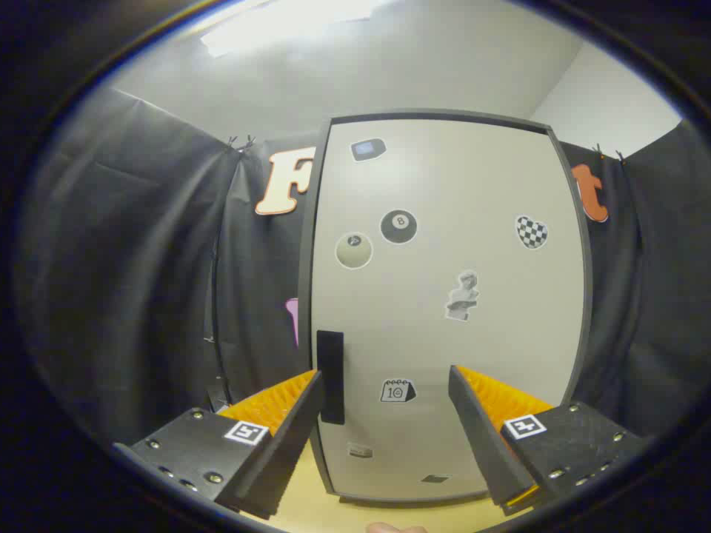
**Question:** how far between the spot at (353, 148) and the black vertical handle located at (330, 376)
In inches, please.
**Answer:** Roughly 12.8 in.

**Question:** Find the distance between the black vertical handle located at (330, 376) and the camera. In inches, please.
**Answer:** The depth is 9.5 in.

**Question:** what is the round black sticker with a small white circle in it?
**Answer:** it's a sticker of an 8 ball.

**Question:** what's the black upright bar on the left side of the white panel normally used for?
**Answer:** pulling the door open

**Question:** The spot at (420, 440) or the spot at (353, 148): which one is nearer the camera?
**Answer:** The spot at (420, 440) is closer.

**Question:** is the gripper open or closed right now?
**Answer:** the gripper is open.

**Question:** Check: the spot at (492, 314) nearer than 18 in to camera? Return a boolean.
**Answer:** True

